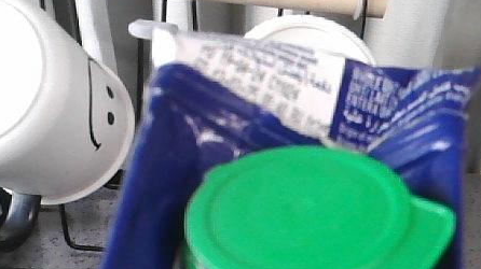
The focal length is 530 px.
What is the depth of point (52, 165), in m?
0.25
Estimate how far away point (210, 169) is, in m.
0.08
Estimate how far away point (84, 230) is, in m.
0.38
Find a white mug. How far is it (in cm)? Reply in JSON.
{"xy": [50, 115], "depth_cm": 23.5}
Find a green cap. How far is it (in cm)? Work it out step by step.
Location: (301, 231)
Edges: (184, 231), (452, 231)
Size in the image = 452 - 184 = 268 px
Physical size ≈ 3.3 cm
Depth = focal length * physical size / size in the image = 530 * 3.3 / 268 = 6.5 cm
